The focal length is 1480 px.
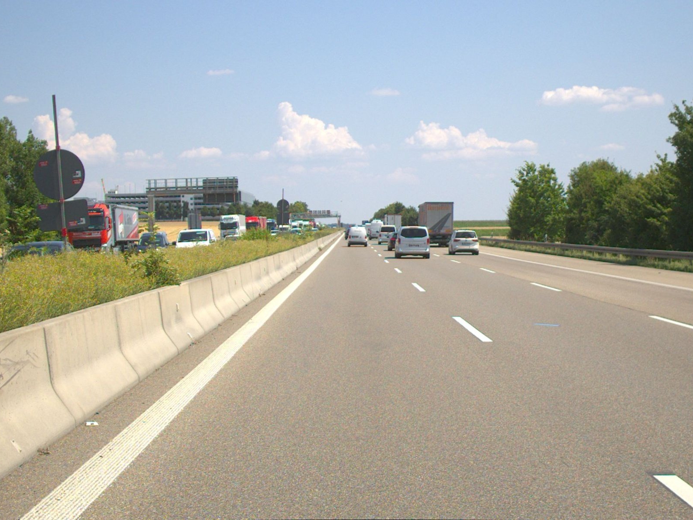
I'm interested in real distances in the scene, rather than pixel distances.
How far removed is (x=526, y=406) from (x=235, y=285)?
14878mm

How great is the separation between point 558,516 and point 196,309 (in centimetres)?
1320

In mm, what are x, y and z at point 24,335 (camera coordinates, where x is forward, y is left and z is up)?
(10619, 2294, -531)

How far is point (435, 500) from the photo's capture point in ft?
28.1

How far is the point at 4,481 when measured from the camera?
8965mm

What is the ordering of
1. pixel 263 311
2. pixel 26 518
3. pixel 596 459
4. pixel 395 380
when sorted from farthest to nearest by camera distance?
pixel 263 311 → pixel 395 380 → pixel 596 459 → pixel 26 518

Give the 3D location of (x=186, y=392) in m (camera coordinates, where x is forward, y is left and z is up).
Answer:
(14.26, 1.54, -1.26)

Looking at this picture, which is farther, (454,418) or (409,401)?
(409,401)

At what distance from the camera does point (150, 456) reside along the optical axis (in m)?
10.2

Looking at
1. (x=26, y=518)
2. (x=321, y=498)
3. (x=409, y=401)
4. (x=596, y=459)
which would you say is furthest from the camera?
(x=409, y=401)

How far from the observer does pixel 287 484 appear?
904 cm

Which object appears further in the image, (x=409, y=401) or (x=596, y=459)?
(x=409, y=401)

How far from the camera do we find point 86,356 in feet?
41.3

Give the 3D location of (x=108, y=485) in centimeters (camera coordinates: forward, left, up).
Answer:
(903, 145, -136)

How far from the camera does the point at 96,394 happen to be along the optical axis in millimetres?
12395

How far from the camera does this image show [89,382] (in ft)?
40.8

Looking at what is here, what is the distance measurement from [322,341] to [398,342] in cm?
116

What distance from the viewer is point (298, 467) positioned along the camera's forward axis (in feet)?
32.2

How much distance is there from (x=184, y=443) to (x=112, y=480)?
1659 millimetres

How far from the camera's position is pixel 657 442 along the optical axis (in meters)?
10.9

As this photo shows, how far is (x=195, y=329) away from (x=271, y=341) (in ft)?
4.37

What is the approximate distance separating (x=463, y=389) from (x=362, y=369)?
2.17 meters

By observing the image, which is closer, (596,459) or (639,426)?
(596,459)
